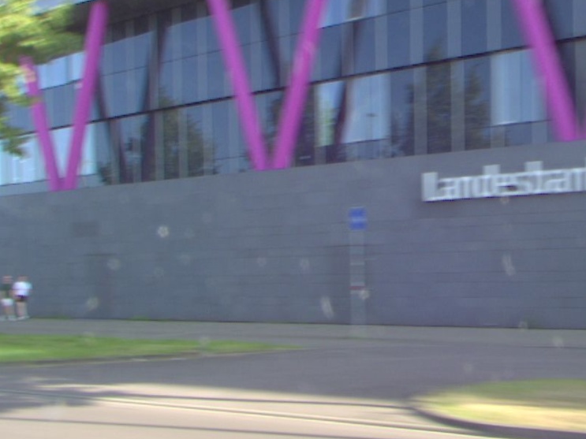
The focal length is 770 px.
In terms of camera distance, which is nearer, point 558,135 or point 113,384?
point 113,384

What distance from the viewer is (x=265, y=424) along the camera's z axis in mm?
8956

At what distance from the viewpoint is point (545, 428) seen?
7.52 metres

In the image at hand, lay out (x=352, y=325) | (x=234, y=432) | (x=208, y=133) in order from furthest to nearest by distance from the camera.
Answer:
(x=208, y=133)
(x=352, y=325)
(x=234, y=432)

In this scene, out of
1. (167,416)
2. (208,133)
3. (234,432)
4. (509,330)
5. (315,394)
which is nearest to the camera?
(234,432)

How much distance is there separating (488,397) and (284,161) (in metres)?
17.6

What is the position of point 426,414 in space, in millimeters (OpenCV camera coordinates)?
(1566, 2213, 8943)

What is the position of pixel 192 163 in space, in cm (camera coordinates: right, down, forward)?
(-366, -200, 3132)

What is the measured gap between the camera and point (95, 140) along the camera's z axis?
35.4 meters

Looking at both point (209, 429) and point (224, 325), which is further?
point (224, 325)

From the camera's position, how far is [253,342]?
19.7 meters

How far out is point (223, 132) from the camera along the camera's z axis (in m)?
30.4

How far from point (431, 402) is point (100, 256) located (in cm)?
2394

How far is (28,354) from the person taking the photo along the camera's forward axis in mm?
19015

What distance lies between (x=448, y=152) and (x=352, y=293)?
5185mm

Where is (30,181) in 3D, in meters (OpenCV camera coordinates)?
(-11.81, -1.56, 39.16)

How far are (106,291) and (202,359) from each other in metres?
15.6

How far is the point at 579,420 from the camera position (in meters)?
7.83

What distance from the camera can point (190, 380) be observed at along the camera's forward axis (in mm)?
13350

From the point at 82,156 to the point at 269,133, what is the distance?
8.56 m

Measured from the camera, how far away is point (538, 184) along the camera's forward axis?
20480 millimetres

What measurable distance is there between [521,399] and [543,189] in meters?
12.1

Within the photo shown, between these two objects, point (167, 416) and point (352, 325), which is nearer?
point (167, 416)
